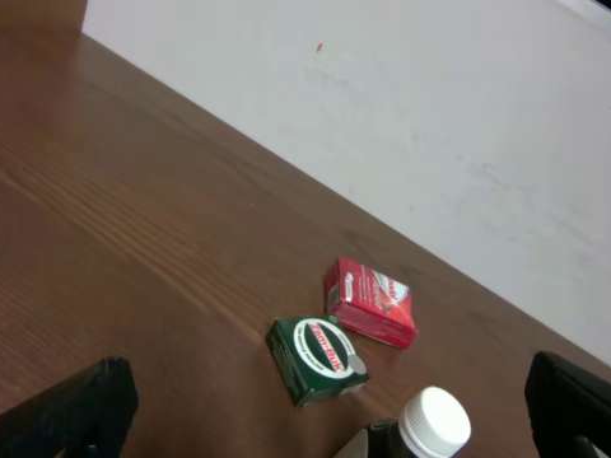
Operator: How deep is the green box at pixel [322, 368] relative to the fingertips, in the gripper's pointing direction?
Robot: Around 6.1 inches to go.
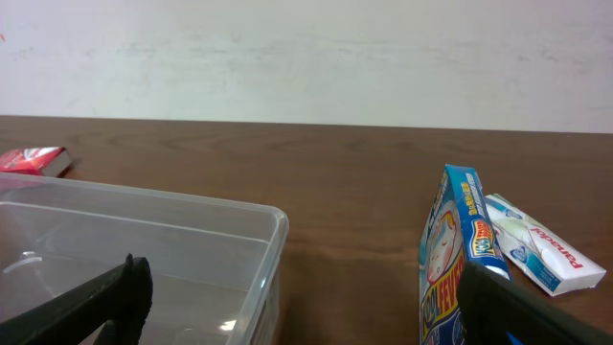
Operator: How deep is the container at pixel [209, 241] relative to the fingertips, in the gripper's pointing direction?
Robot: Around 5.6 inches to go.
